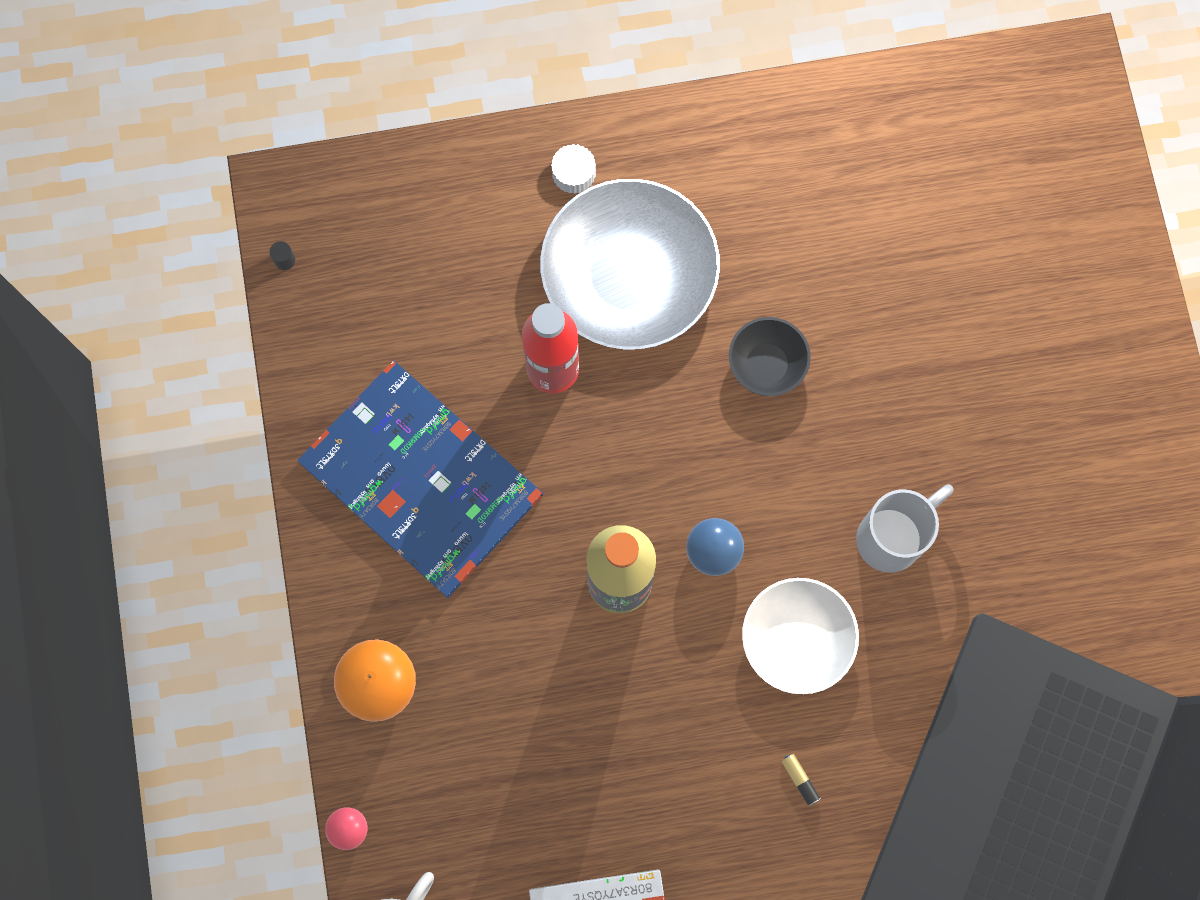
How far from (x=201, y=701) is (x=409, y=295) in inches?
31.81

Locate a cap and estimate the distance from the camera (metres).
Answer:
(573, 168), 1.842 metres

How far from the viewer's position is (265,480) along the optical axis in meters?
2.444

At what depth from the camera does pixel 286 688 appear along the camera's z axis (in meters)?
2.381

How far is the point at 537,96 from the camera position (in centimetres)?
257.1

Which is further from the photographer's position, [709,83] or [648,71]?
[648,71]

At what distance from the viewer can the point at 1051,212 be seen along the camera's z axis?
1855 millimetres

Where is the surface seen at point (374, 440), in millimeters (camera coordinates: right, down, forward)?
(-227, -10, 1785)

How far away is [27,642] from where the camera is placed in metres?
1.969

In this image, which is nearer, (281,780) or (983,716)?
(983,716)

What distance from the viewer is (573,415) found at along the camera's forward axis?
180.6cm

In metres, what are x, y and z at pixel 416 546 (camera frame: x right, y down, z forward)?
(-0.182, 0.096, 1.761)

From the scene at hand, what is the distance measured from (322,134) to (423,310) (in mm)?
819

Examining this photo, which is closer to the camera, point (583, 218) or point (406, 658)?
point (406, 658)

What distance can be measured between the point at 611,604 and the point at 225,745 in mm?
867

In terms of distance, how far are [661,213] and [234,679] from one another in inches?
37.53

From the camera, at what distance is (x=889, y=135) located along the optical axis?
1874 mm

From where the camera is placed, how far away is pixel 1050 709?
1.727m

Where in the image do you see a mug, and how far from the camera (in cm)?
(899, 529), 177.6 cm
